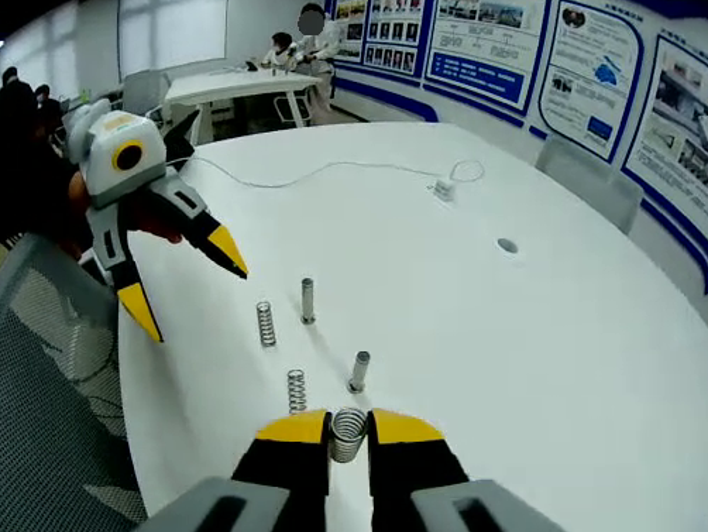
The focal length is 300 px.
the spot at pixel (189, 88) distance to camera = 1.80 metres
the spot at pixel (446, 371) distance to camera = 0.29 metres
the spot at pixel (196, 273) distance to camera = 0.35 metres
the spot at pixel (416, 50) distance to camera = 2.40 metres
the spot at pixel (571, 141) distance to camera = 1.52 metres
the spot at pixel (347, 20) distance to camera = 3.09 metres
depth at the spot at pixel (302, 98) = 2.23 metres
